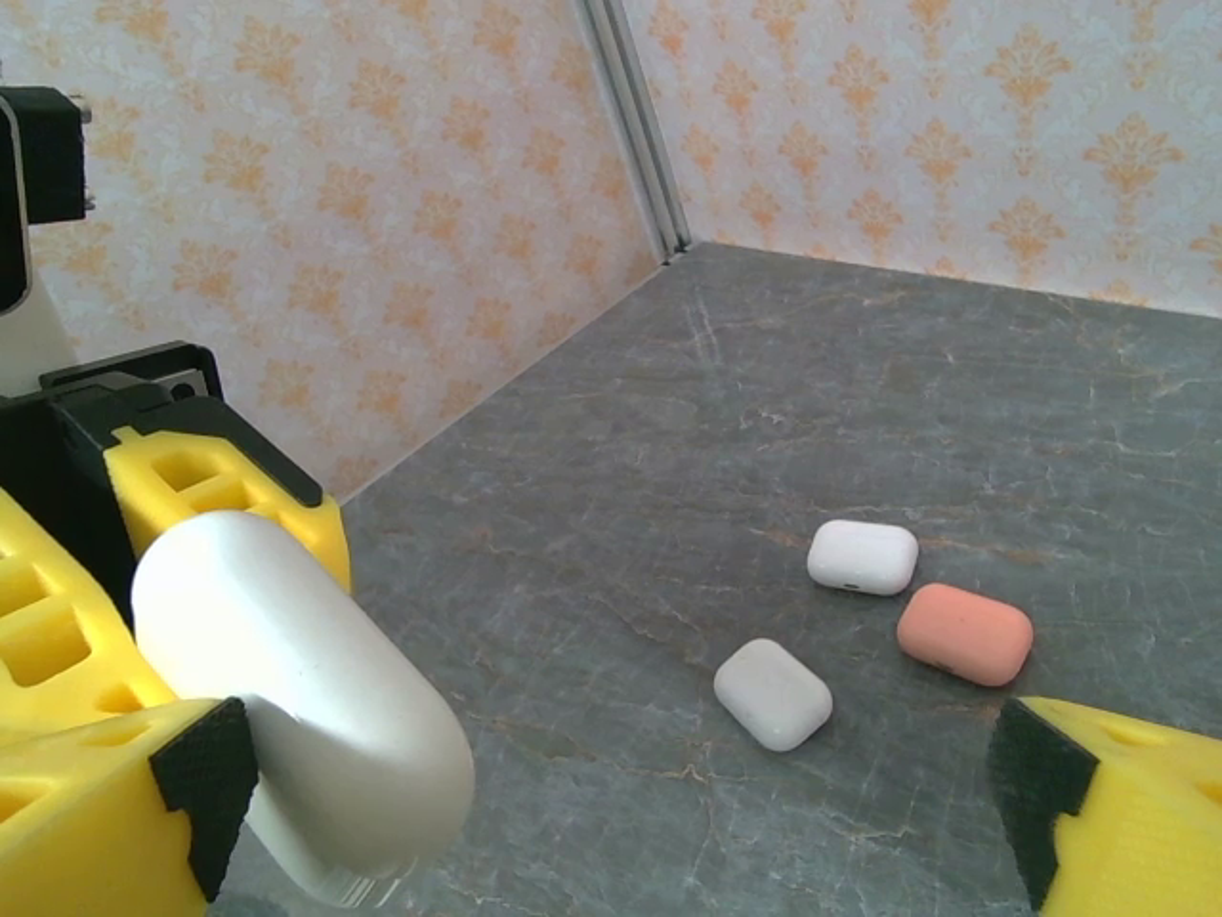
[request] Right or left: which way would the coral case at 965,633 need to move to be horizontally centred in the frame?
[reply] Left.
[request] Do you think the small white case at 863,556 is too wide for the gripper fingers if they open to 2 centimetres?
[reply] Yes.
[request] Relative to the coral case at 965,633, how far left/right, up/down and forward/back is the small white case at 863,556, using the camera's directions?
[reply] Left: 3.2 centimetres / up: 3.0 centimetres / forward: 5.6 centimetres.
